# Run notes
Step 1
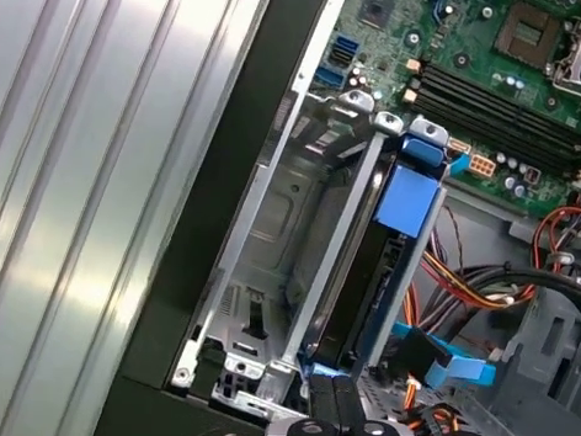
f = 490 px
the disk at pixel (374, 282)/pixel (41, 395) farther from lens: Pixel (41, 395).
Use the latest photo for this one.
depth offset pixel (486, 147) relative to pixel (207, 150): 6.7 in.
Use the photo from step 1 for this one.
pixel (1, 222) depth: 13.8 in.
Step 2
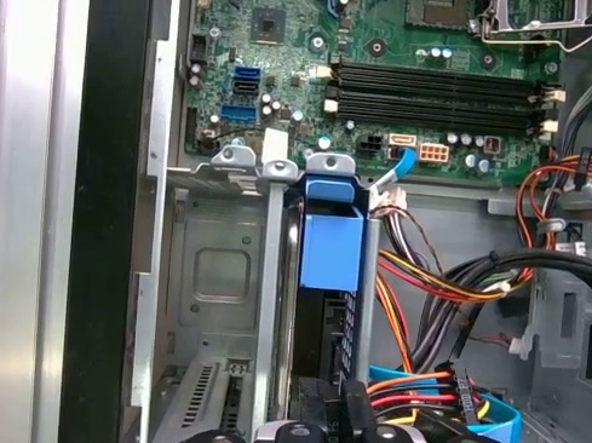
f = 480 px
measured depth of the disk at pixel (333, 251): 6.9 in.
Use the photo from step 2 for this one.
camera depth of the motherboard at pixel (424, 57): 12.7 in.
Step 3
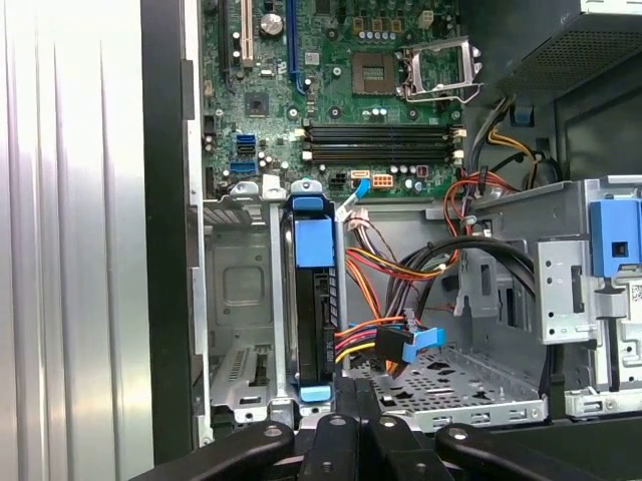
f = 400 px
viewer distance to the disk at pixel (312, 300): 9.1 in.
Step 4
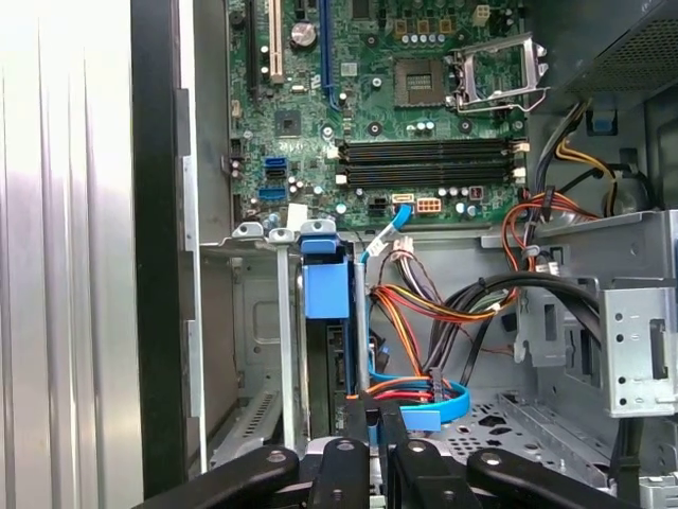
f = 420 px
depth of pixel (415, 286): 13.2 in.
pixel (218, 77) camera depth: 13.2 in.
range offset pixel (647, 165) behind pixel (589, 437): 3.3 in.
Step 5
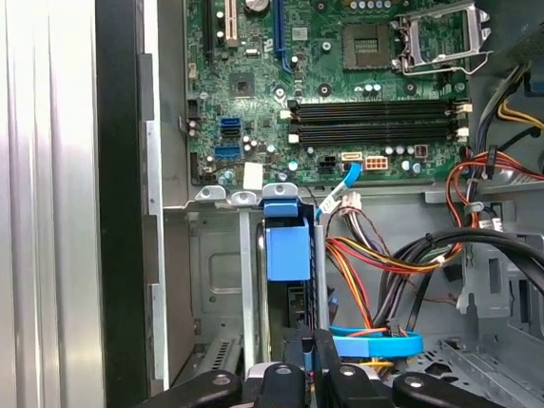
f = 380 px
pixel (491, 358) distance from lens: 12.3 in.
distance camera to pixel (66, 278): 14.0 in.
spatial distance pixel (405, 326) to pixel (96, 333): 11.3 in.
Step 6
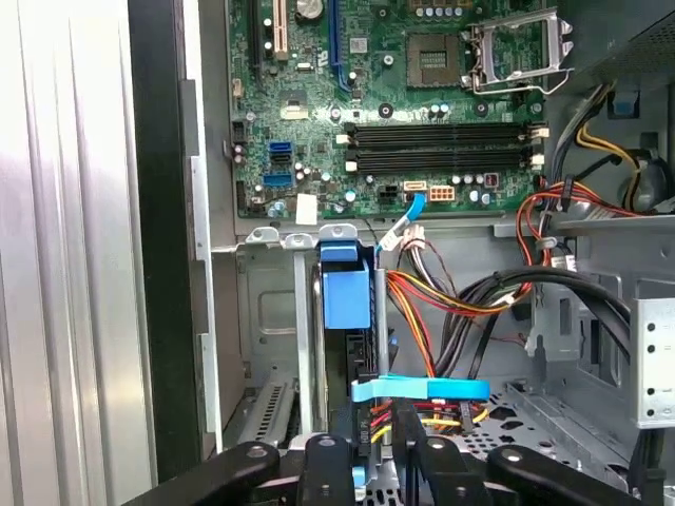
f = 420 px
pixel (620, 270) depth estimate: 10.0 in.
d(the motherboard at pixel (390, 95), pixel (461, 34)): 2.9 in.
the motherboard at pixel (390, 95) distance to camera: 13.1 in.
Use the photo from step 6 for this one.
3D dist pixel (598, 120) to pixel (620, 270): 6.3 in.
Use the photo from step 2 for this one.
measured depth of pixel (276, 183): 7.0 in.
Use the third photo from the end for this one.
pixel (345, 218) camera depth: 13.9 in.
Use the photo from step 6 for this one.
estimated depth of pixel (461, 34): 13.0 in.
